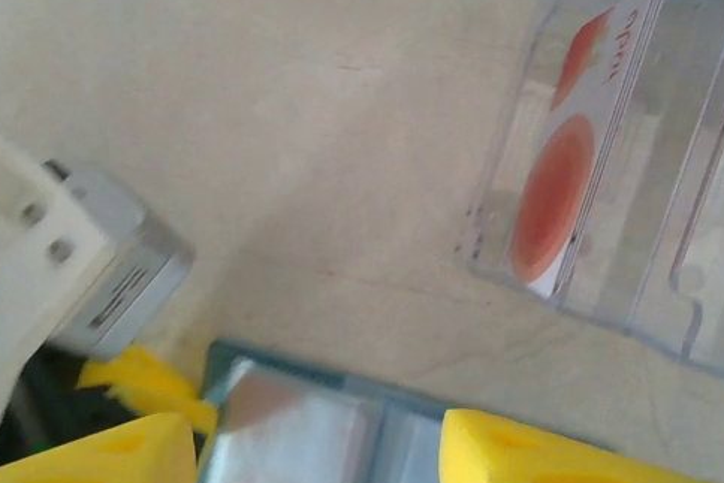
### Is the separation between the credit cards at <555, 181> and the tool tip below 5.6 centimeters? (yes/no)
No

